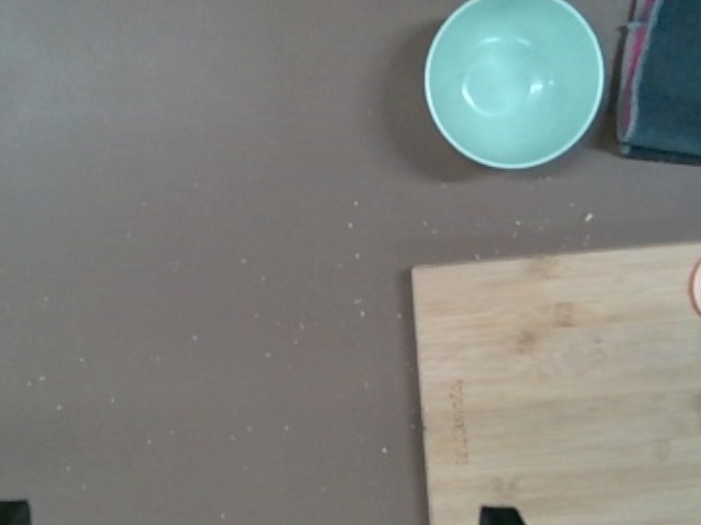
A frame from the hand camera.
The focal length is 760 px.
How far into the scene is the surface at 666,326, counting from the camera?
57.9 cm
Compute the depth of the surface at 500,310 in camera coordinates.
57.5 cm
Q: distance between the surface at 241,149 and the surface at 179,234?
8.1 cm
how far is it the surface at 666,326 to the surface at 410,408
20.2 cm
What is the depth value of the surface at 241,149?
56.9 cm
